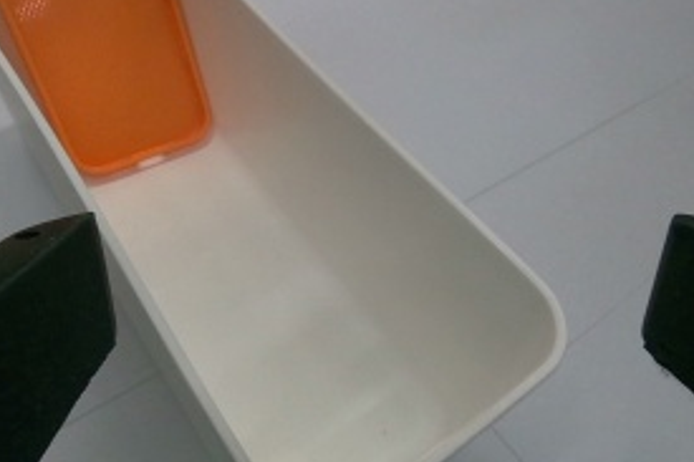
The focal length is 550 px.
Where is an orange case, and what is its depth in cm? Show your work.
Position in the image: (97, 26)
Endpoints: (35, 80), (186, 30)
Size in pixels = sqrt((186 - 35)^2 + (80 - 30)^2) = 159 px
True size ≈ 7.4 cm
Depth = focal length * true size / size in pixels = 550 * 7.4 / 159 = 25.6 cm
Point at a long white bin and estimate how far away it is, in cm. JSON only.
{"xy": [352, 329], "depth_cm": 24.6}
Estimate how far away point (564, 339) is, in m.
0.15
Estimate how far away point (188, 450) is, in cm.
21.0
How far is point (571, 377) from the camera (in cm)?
25.0
